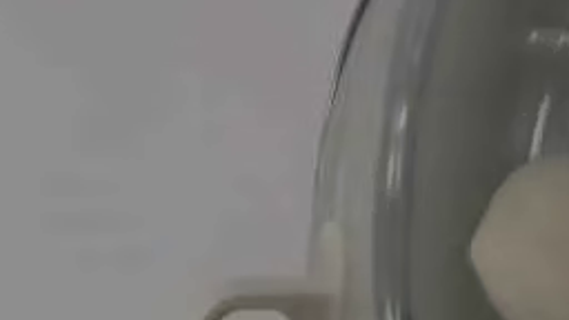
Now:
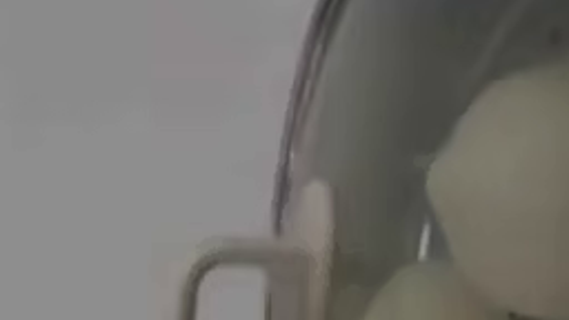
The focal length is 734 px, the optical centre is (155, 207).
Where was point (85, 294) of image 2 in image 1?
[174, 242]
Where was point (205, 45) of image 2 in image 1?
out of view
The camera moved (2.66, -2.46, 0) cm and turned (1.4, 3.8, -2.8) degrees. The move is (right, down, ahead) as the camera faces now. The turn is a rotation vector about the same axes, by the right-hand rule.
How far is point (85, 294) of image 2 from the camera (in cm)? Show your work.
Same point in image 1: (174, 242)
Lens distortion: small
Corrected for the turn = (174, 242) rotated by (-1.4, -3.8, 2.8) degrees = (123, 260)
Parallax in x = 123 - 85 = 38 px
Pixels from centre = 123 - 155 = -32 px
Depth = (focal length * move right - pixels from centre * move ahead) / parallax = (734 * 2.66 - (-32) * 0) / 38 = (1952.44 - 0) / 38 = 1952.44 / 38 = 51.4 cm
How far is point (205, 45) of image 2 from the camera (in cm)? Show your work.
Same point in image 1: out of view, so can't triangulate
Estimated depth ~ 52.2 cm
